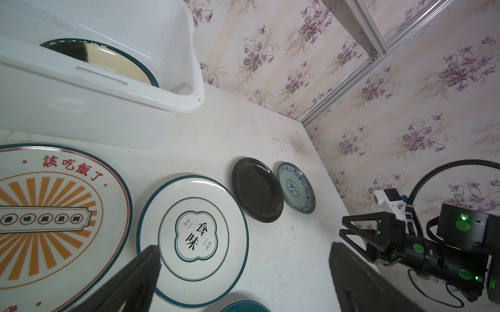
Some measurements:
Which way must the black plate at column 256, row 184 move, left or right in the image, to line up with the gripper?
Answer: left
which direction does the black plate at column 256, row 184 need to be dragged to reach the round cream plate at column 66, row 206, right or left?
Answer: left
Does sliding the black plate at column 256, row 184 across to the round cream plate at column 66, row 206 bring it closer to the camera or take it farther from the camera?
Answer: closer
